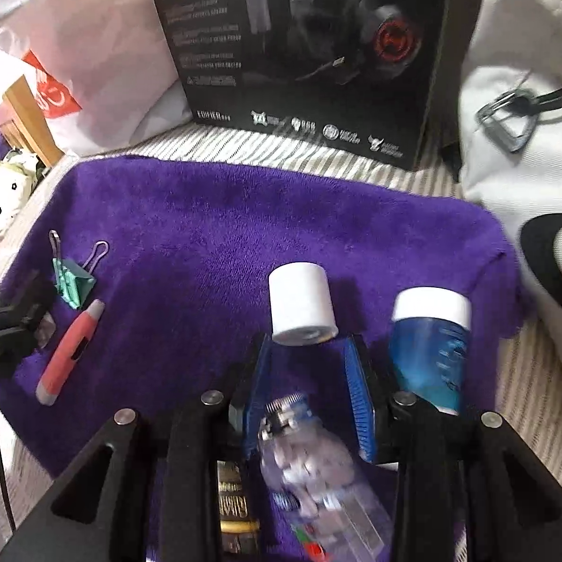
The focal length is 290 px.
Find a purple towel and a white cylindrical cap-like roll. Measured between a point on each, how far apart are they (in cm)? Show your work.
Purple towel: pixel (198, 236), depth ~ 17.3 cm
White cylindrical cap-like roll: pixel (298, 287), depth ~ 12.2 cm
Offset across the image ~ 7.1 cm
Depth offset = 17.3 - 12.2 = 5.1 cm
Distance = sqrt(offset across the image**2 + depth offset**2) = sqrt(7.1**2 + 5.1**2) = 8.7 cm
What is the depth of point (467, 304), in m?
0.114
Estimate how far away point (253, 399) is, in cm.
7.7
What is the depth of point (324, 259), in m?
0.159
